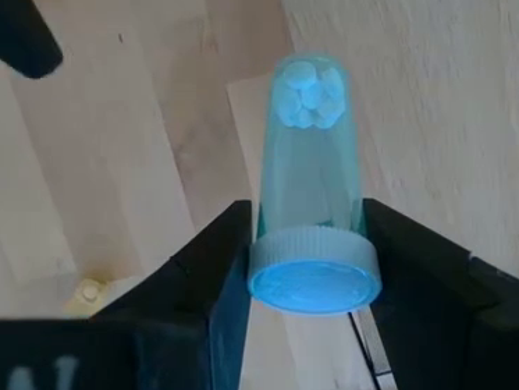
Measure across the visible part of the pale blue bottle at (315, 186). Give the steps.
Physical span ≈ 6.0 cm
Edges: (315, 56), (315, 314)
Apparent span = 314 − 56 = 258 px
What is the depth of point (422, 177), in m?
0.17
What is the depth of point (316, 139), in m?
0.10
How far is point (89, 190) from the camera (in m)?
0.32
